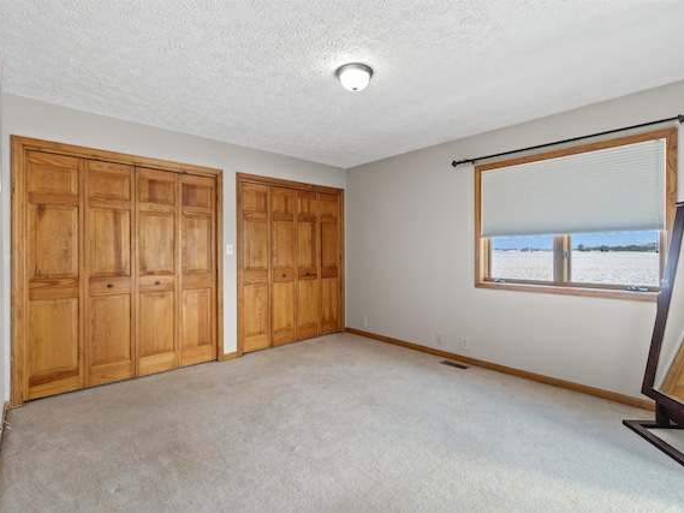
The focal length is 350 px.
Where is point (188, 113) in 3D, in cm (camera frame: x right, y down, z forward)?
(-141, -131, 328)

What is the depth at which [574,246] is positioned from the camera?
324cm

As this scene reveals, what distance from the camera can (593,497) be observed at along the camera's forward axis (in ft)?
5.77

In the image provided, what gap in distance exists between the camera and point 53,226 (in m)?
3.12

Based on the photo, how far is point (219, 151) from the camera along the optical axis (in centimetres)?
409

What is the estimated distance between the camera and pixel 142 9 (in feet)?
6.14

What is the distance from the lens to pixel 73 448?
2297mm

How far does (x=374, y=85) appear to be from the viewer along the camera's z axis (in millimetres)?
2729

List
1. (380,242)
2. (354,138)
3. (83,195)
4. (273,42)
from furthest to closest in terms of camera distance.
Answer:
(380,242), (354,138), (83,195), (273,42)

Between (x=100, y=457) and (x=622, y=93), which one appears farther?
(x=622, y=93)

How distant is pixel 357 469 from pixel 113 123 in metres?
3.61

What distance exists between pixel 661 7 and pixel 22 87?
4252 millimetres

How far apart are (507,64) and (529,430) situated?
2537 mm

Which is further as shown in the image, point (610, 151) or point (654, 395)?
point (610, 151)

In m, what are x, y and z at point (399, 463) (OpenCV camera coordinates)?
(0.34, 1.23, 2.09)

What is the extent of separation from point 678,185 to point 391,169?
114 inches

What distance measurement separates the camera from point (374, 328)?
501 centimetres

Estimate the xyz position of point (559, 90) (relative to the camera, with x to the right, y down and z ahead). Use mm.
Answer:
(1725, -1315, 2755)

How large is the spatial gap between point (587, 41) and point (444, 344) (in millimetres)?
3109

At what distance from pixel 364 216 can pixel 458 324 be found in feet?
6.67

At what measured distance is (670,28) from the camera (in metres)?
1.99

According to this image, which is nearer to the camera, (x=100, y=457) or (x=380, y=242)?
(x=100, y=457)

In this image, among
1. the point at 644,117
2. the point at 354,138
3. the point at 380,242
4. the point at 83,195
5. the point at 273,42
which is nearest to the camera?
the point at 273,42
